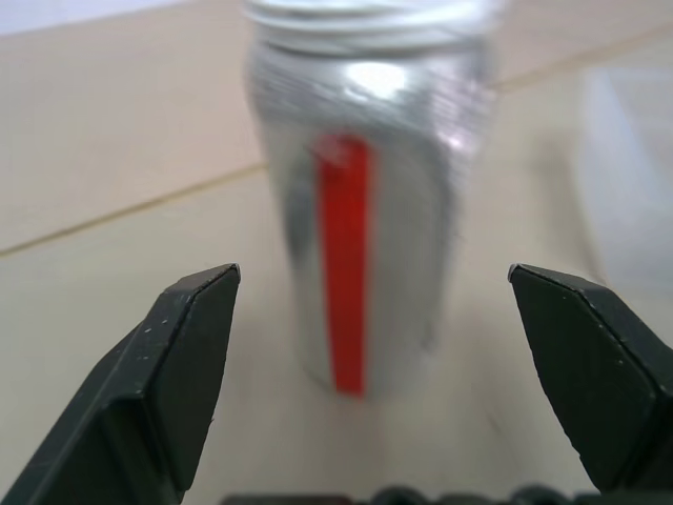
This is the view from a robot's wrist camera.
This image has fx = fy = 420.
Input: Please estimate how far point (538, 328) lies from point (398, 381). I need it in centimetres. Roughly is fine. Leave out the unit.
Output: 4
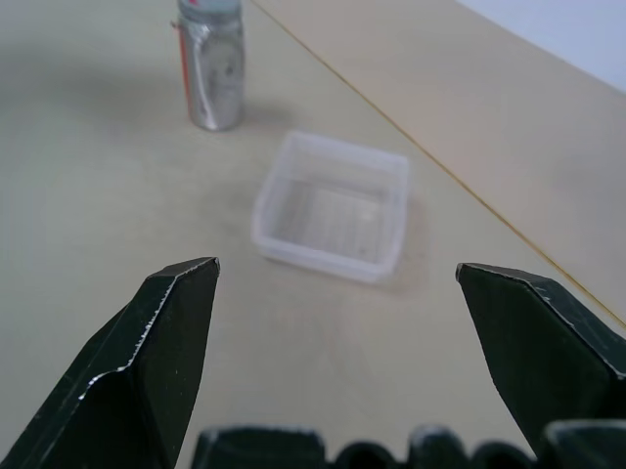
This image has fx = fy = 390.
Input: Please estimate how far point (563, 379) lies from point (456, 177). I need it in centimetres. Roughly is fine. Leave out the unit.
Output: 34
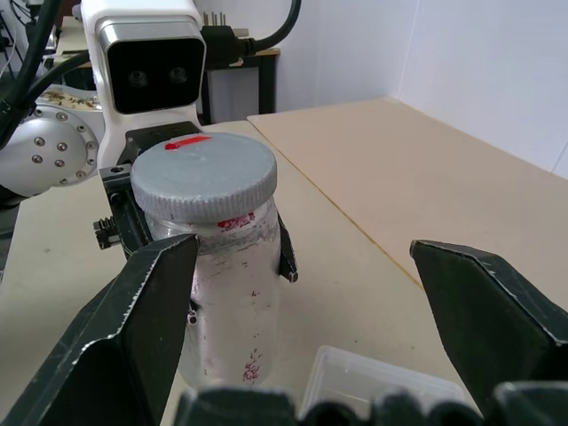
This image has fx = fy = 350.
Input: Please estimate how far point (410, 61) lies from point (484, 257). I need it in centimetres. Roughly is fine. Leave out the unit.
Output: 83
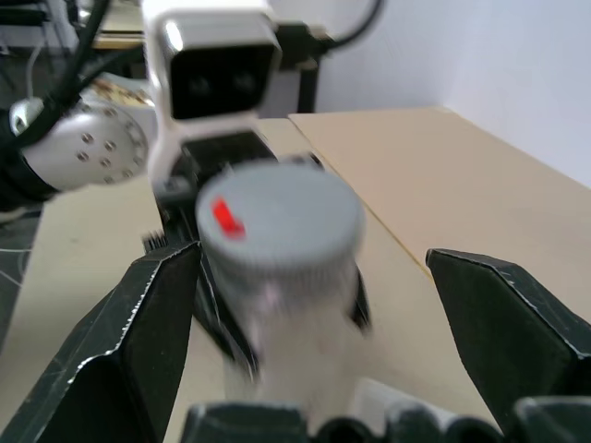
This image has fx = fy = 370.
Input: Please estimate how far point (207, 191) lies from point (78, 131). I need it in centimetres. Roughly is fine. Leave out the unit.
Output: 13
